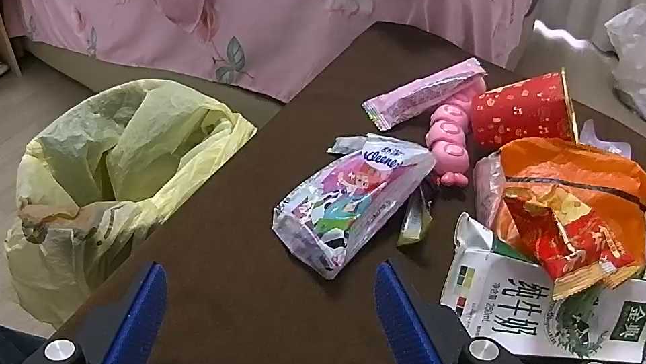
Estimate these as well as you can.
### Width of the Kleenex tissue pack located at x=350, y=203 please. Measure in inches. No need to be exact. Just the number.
2

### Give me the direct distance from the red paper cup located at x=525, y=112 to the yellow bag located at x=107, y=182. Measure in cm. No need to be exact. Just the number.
41

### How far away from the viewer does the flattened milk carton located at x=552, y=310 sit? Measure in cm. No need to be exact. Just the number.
18

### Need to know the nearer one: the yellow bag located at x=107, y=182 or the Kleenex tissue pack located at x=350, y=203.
Kleenex tissue pack

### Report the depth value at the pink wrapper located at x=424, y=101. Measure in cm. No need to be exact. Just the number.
34

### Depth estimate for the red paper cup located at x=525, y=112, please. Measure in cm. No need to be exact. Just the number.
27

